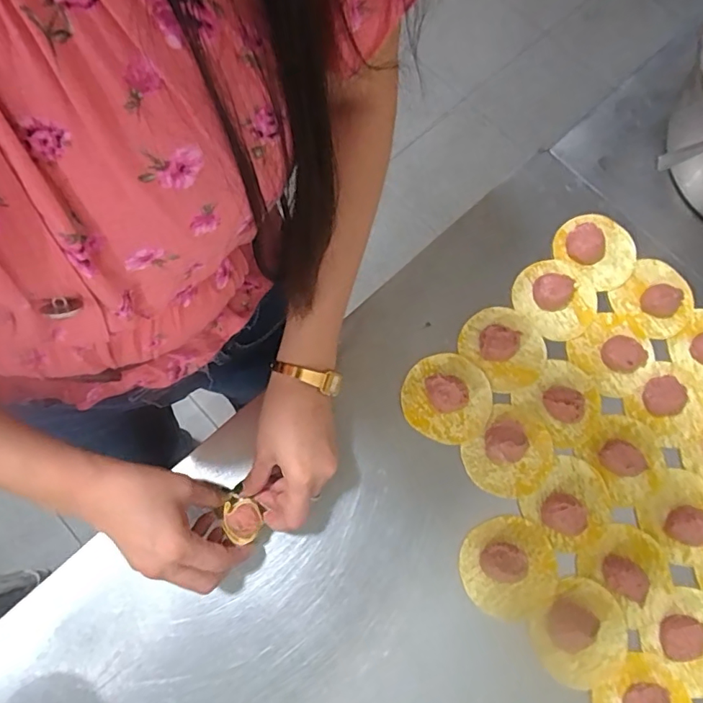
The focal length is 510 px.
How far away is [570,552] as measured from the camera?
17.72 inches

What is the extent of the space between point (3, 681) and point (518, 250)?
0.594 metres

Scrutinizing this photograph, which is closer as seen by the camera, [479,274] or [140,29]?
[140,29]

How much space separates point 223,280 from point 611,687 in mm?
450

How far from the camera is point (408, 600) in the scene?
0.433m

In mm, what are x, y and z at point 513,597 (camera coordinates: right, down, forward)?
(140, 213, 437)

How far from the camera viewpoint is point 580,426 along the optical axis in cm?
47.8

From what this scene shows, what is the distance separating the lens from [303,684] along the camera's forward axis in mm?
412

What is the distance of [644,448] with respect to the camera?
1.551 feet

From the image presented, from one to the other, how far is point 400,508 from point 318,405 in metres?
0.132

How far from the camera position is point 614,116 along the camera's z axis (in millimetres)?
605

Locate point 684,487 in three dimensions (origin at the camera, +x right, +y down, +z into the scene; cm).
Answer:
(30.7, 12.5, 46.6)

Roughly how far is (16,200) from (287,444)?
25.8 cm

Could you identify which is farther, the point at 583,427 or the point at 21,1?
the point at 583,427

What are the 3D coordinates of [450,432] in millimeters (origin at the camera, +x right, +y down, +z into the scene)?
(92, 76, 471)

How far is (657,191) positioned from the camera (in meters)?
0.576

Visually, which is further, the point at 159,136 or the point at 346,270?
the point at 346,270

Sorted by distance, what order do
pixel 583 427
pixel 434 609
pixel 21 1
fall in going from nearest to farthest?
pixel 21 1, pixel 434 609, pixel 583 427

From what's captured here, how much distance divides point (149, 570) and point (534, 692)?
1.079 feet

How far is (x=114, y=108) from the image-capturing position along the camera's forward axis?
16.2 cm

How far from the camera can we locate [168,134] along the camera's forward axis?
0.174 metres

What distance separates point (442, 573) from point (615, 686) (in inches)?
6.48

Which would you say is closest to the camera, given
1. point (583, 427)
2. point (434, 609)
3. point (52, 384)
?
point (52, 384)
